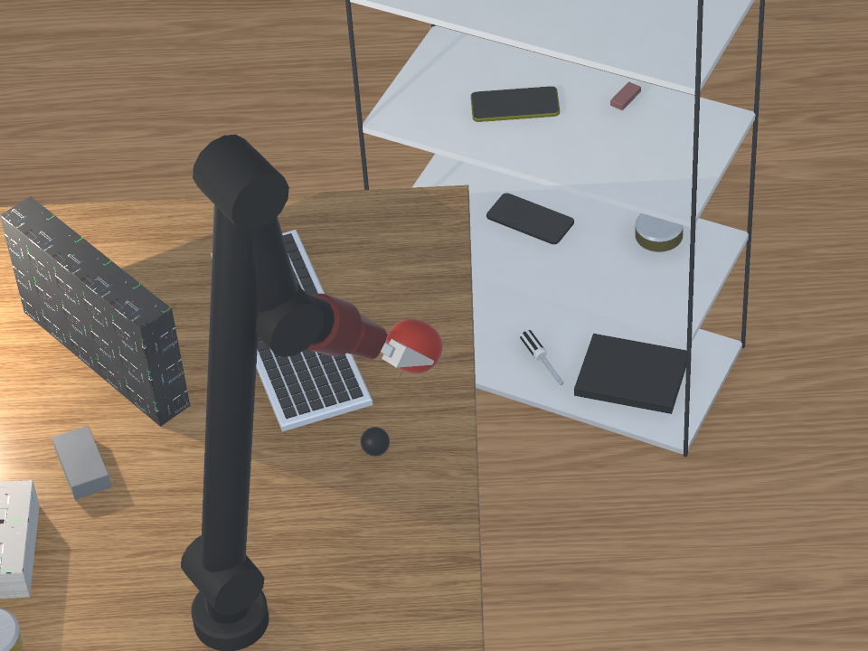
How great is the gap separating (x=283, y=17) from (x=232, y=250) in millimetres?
2731

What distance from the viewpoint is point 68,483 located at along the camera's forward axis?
130.92 inches

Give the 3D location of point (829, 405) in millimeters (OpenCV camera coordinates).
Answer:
(724, 146, 4530)

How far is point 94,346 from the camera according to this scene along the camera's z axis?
340.9cm

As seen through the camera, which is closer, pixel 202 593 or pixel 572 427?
pixel 202 593

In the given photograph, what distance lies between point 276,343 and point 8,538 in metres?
0.612

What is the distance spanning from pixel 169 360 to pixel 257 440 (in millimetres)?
164

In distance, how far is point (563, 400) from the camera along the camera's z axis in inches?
179.38

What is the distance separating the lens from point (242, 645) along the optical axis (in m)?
3.114

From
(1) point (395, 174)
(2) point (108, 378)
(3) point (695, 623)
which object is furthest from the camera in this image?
(1) point (395, 174)

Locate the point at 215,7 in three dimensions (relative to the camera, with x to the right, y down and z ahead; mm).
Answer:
(-477, -694, 5404)

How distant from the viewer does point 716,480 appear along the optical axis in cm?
442.3

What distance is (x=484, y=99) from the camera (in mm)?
4257

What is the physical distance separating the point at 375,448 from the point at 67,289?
476mm

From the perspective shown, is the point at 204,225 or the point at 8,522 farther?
the point at 204,225

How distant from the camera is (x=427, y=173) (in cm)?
457.1

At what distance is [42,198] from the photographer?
16.464 feet
